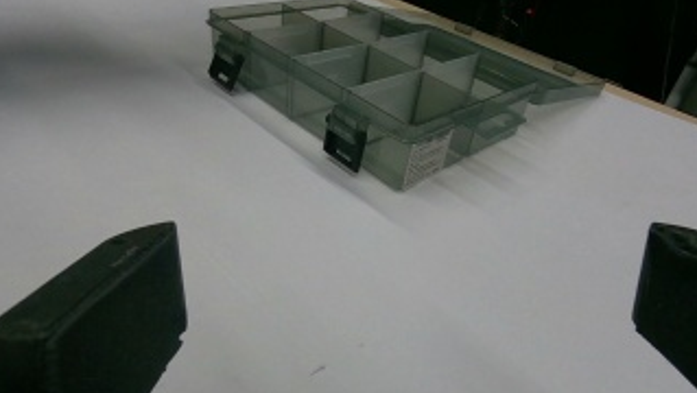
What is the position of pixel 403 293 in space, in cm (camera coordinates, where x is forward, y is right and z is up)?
(19.9, 2.3, -4.1)

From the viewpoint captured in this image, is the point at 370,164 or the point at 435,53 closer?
the point at 370,164

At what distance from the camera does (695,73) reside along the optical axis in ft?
4.296

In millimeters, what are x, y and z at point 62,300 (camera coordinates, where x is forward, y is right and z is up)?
(61, -37, -13)

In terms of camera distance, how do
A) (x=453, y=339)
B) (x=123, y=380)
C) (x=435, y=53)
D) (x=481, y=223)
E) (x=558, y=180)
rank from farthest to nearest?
(x=435, y=53) > (x=558, y=180) > (x=481, y=223) > (x=453, y=339) > (x=123, y=380)

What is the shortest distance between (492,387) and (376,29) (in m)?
0.301

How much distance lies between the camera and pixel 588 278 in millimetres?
218

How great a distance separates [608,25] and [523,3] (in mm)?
287

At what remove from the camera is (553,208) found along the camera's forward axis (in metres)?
0.262

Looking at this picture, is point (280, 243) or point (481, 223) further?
point (481, 223)

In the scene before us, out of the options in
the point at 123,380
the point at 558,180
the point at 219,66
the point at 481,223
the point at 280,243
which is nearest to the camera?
the point at 123,380

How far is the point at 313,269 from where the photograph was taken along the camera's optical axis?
204mm

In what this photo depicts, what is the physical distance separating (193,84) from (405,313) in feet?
0.764

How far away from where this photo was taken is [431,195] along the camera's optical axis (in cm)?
25.9

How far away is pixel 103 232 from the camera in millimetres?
209

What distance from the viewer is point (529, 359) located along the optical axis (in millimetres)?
178

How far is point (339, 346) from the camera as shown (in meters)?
0.174

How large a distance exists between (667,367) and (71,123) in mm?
320

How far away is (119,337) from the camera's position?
0.222 feet

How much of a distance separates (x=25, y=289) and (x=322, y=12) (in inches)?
11.61

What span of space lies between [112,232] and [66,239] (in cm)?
1.8

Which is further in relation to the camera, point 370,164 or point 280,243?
point 370,164

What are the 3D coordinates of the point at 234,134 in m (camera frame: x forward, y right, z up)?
(0.289, -0.068, 0.037)
